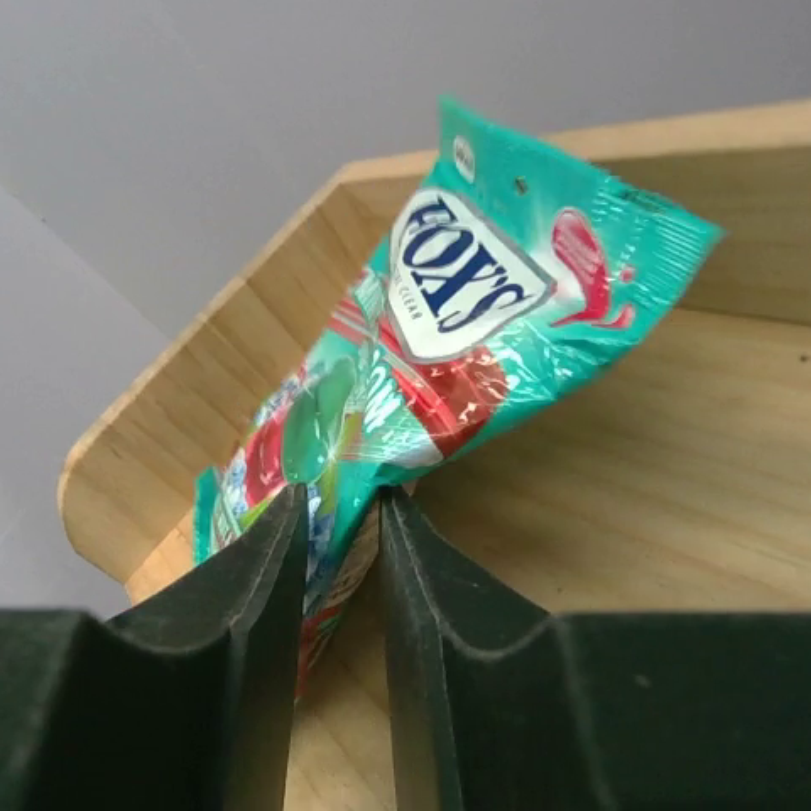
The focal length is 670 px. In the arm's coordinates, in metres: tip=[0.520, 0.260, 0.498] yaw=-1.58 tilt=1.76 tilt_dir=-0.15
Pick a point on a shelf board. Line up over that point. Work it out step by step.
Shelf board: at (686, 457)
Going straight down, the gripper lands at: (442, 599)
Offset right in the image ≈ 0.067 m
Offset up in the image ≈ 0.010 m
Image right, in the arm's axes = (cos(yaw), sin(yaw)) = (cos(-1.58), sin(-1.58)) = (-0.009, -1.000)
Image up, in the arm's axes = (-sin(yaw), cos(yaw)) = (1.000, -0.009)
Move = offset right · image right + offset up · image up = 0.067 · (-0.009, -1.000) + 0.010 · (1.000, -0.009) = (0.009, -0.067) m
Goal = tip + move = (0.520, 0.260) + (0.009, -0.067) = (0.529, 0.193) m
Length of the move = √(0.009² + (-0.067)²) = 0.068 m
Already lined up (within 0.02 m)? 0.068 ≥ 0.02, so no
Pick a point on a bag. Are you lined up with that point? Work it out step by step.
Bag: at (470, 330)
Going straight down, the gripper lands at: (442, 599)
Offset right in the image ≈ 0.043 m
Offset up in the image ≈ 0.004 m
Image right, in the arm's axes = (cos(yaw), sin(yaw)) = (cos(-1.58), sin(-1.58)) = (-0.009, -1.000)
Image up, in the arm's axes = (-sin(yaw), cos(yaw)) = (1.000, -0.009)
Move = offset right · image right + offset up · image up = 0.043 · (-0.009, -1.000) + 0.004 · (1.000, -0.009) = (0.004, -0.043) m
Goal = tip + move = (0.520, 0.260) + (0.004, -0.043) = (0.524, 0.217) m
Length of the move = √(0.004² + (-0.043)²) = 0.043 m
Lined up (within 0.02 m)? 0.043 ≥ 0.02, so no
